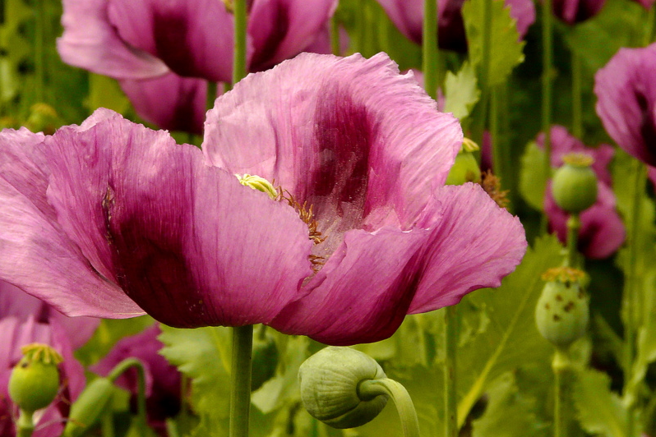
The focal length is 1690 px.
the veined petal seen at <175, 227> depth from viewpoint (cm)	30.5
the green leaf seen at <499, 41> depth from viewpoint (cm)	45.9
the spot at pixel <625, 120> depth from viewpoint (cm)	45.1
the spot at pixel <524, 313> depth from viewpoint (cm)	48.7
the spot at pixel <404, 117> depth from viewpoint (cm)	33.1
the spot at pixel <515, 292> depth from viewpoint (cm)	48.8
